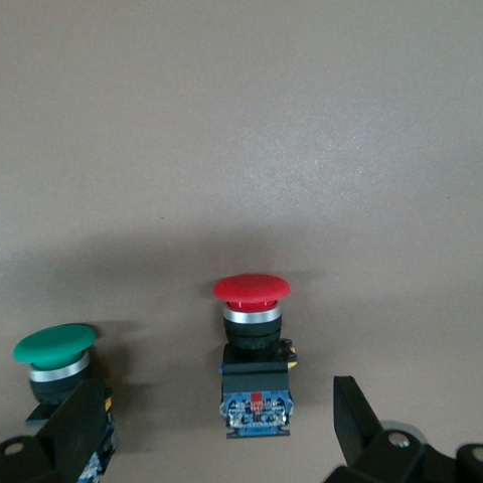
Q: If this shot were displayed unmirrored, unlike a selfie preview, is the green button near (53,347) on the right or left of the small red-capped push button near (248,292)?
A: left
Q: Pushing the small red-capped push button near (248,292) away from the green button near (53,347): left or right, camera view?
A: right
